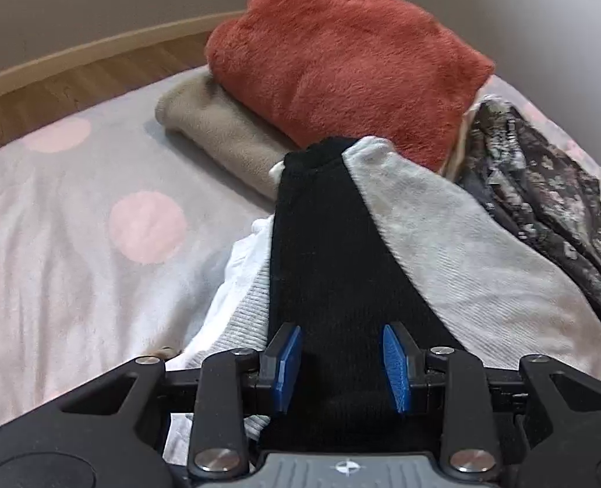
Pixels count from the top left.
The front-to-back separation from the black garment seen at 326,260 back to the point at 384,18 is 7.6 in.
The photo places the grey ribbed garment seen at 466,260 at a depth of 8.9 in.
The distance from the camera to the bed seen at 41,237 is 11.7 in.
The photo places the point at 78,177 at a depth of 13.6 in.
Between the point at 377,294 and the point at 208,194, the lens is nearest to the point at 377,294.
